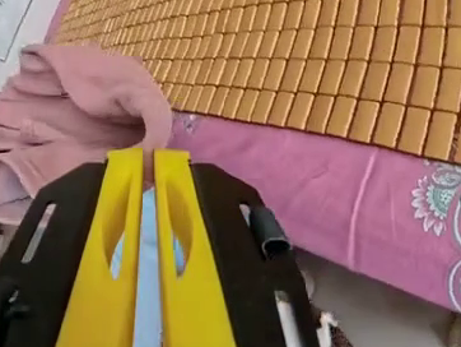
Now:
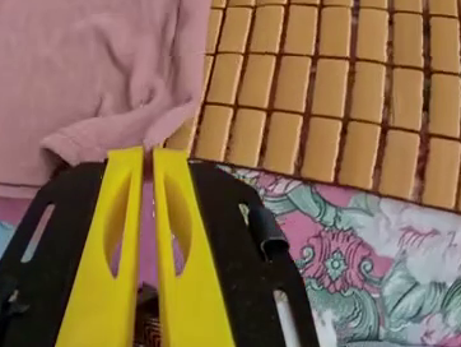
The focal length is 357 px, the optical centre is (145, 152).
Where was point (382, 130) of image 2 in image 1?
out of view
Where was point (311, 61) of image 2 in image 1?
out of view
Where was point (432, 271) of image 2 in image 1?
out of view
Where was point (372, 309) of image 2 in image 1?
out of view
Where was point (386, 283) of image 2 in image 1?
out of view
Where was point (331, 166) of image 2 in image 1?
out of view
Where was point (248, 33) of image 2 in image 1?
out of view
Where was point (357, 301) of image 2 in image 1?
out of view
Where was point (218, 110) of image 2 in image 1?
out of view
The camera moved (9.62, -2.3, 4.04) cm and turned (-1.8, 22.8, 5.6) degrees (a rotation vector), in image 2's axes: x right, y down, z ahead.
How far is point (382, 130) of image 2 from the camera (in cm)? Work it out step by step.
Same point in image 1: out of view, so can't triangulate
Depth ≈ 18.1 cm
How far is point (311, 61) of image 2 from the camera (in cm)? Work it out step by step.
Same point in image 1: out of view, so can't triangulate
Depth ≈ 21.1 cm
